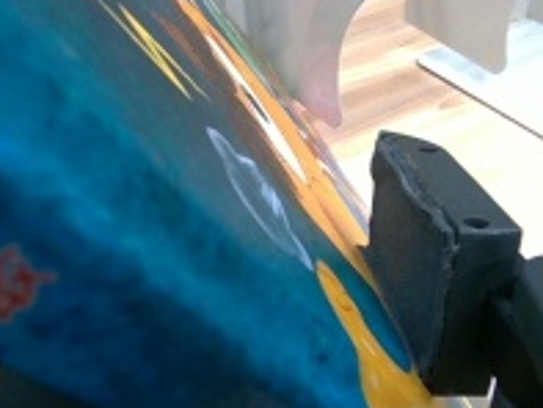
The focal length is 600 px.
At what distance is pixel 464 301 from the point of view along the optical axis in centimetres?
8.1

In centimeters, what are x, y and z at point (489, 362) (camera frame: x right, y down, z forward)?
(3.0, 2.2, 8.2)

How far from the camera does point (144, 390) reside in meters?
0.045

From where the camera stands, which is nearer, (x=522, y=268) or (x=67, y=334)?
(x=67, y=334)

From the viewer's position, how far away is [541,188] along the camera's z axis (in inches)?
9.82

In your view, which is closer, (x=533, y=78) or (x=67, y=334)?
(x=67, y=334)

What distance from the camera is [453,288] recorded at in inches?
3.14

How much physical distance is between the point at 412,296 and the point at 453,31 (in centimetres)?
25.3

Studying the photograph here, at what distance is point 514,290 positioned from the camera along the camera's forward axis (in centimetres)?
7.8

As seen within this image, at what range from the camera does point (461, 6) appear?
29.8 cm

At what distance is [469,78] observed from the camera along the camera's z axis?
0.316 m

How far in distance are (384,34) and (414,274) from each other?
12.07 inches

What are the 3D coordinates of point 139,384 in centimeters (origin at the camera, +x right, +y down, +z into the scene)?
(-1.0, 1.3, 4.3)

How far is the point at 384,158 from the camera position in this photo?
0.340 feet

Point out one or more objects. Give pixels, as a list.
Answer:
- cover (12, 147)

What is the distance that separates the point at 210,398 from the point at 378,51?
13.00 inches
